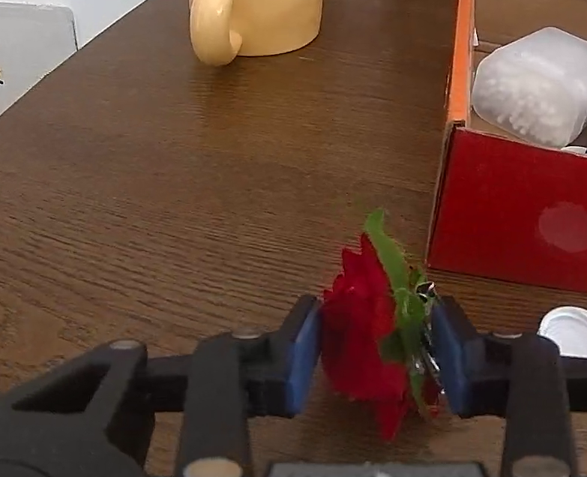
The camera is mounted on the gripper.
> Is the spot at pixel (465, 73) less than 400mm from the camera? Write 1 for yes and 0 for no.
1
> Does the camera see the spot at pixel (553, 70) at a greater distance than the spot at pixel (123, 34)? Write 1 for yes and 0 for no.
0
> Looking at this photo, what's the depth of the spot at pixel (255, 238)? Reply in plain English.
That's 245mm.
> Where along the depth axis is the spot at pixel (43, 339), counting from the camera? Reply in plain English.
Roughly 205mm from the viewpoint.
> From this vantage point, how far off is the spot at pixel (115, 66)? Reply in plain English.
It's about 358mm away.
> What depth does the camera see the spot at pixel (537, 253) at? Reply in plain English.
Roughly 204mm.
